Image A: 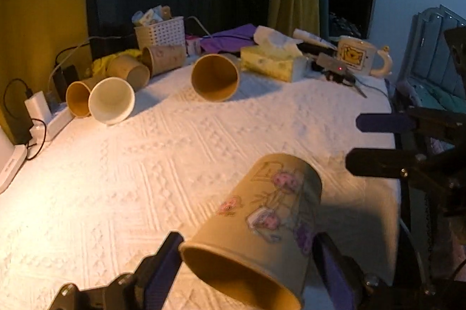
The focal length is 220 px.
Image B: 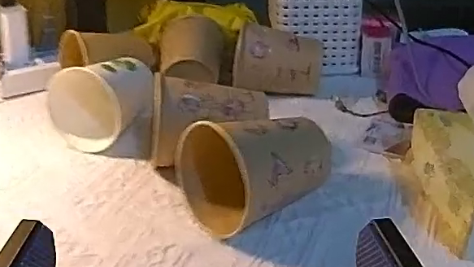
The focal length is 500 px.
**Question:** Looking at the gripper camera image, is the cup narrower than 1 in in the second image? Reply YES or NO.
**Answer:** NO.

